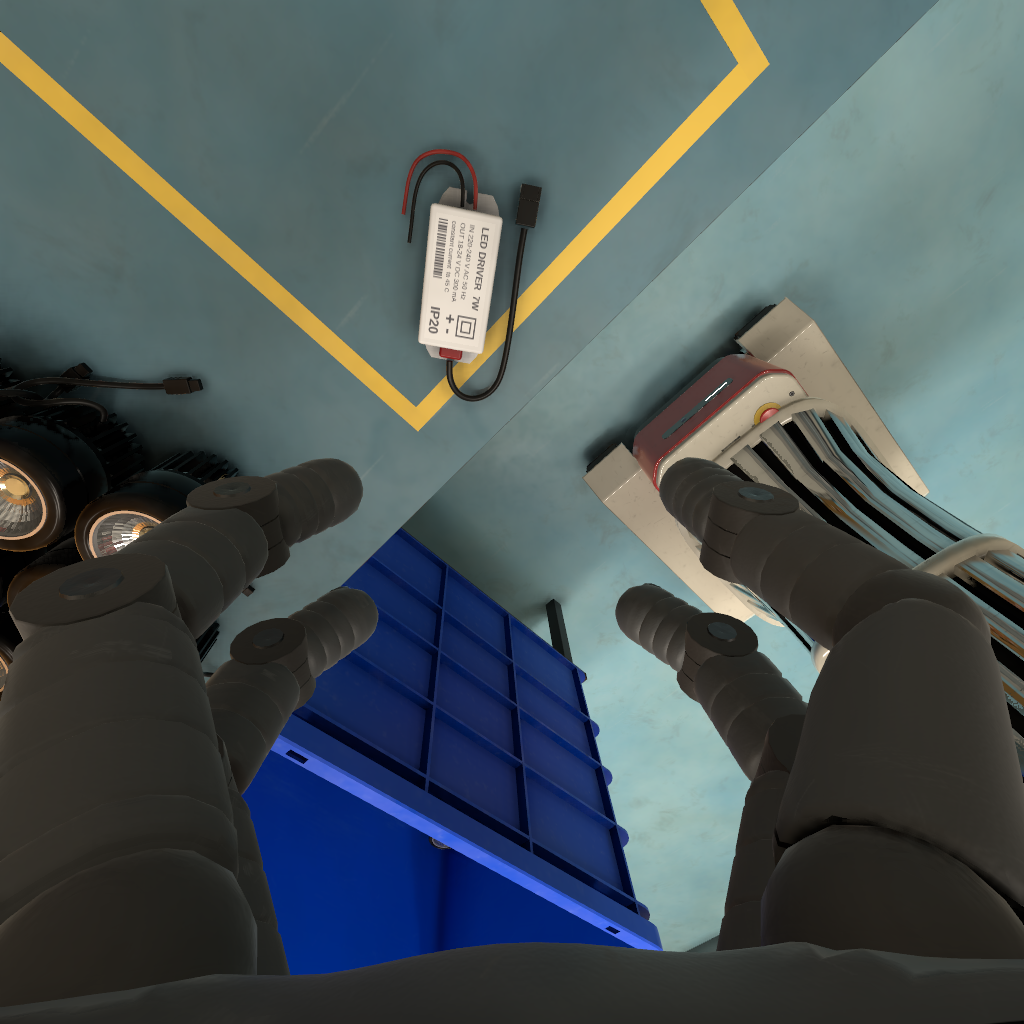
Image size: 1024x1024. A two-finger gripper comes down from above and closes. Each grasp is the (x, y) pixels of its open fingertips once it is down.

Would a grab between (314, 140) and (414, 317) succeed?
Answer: No

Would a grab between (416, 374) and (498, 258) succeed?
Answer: No

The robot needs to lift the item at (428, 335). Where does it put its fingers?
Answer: [[404, 270], [514, 290]]

